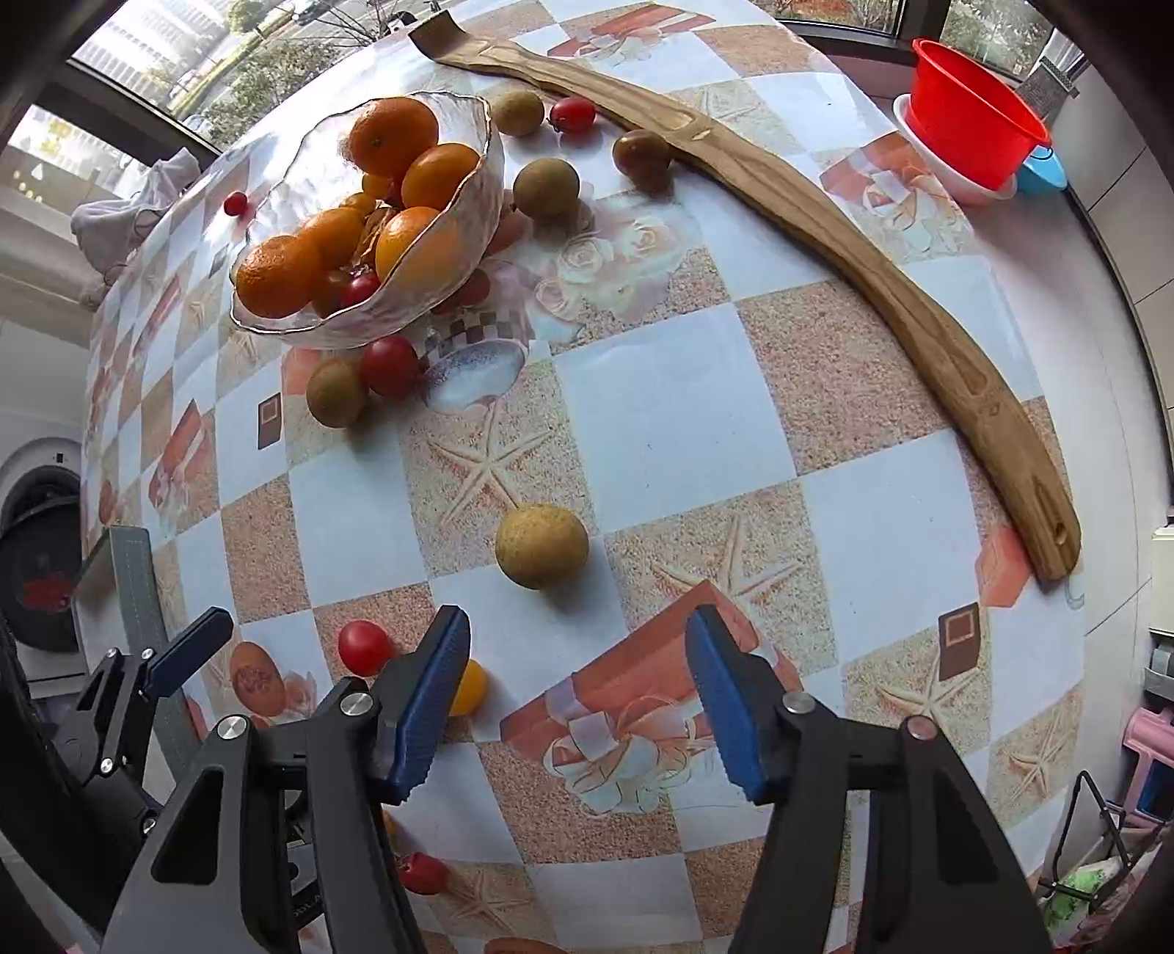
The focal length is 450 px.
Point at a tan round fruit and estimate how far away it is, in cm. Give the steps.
Pixel: (541, 545)
Endpoints: (494, 546), (589, 546)
Size in pixels = 589 - 494 = 95 px
True size: about 2.8 cm
Distance from the camera = focal length * true size / size in pixels = 450 * 2.8 / 95 = 13.3 cm
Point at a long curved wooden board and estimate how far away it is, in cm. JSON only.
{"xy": [844, 243], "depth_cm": 11.8}
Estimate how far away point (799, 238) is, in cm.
12.8
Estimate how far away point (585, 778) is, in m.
0.141
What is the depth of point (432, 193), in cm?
13.6
